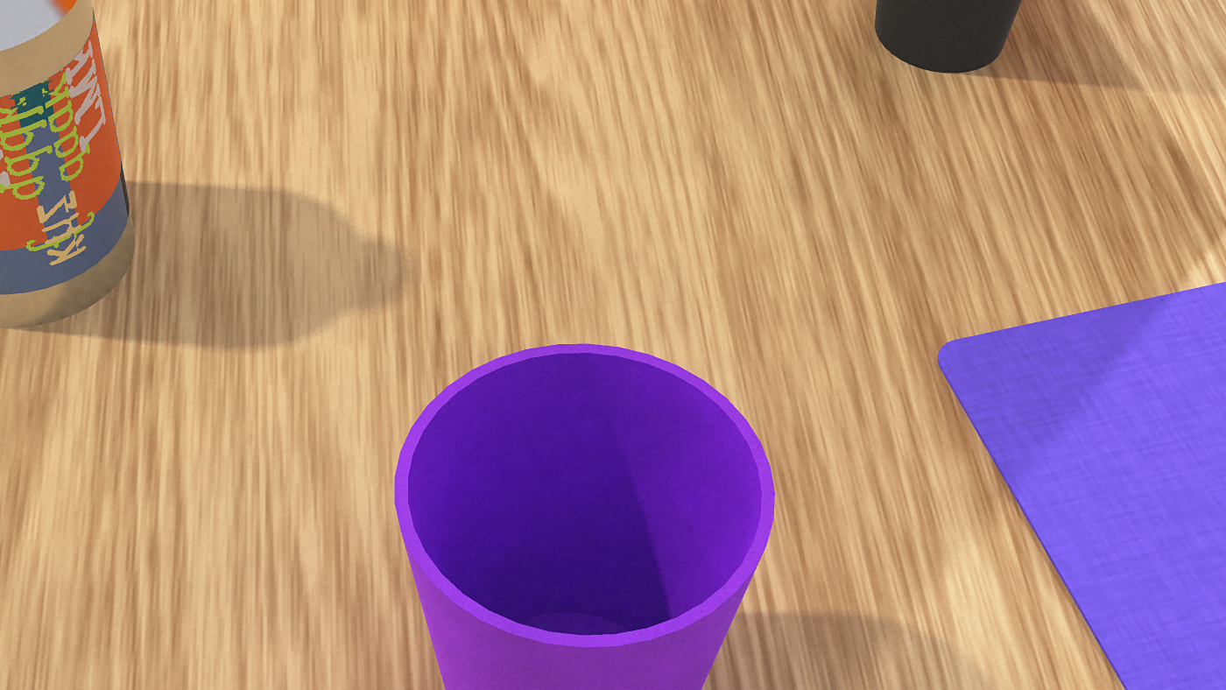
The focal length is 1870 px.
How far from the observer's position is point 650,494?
47.4 cm

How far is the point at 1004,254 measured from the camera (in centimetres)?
61.9

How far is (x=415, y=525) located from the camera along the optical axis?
0.426m

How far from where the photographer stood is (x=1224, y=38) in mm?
703

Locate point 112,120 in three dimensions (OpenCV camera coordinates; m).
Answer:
(-0.150, -0.068, 0.561)

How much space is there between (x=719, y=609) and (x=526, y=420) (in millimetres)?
81

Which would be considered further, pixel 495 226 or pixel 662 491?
pixel 495 226

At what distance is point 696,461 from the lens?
0.456 metres

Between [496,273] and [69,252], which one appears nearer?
[69,252]

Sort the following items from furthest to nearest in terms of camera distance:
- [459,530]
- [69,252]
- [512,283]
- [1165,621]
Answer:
[512,283] > [69,252] > [1165,621] > [459,530]

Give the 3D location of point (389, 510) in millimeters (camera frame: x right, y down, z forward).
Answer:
(-64, 48, 534)

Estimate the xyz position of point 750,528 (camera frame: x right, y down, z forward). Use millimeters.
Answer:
(32, 42, 430)

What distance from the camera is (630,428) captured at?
1.520ft

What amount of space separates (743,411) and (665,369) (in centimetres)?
12.3

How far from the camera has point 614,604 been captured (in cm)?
50.4

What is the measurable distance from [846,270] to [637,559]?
0.527 ft

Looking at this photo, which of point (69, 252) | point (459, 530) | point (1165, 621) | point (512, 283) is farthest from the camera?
point (512, 283)

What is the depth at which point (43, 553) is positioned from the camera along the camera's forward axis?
51.8 cm

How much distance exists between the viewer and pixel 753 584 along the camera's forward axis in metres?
0.525

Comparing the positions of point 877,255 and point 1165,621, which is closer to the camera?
point 1165,621

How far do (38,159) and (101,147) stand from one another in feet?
0.083

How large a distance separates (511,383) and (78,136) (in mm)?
170

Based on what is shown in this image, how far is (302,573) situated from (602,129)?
0.682 feet
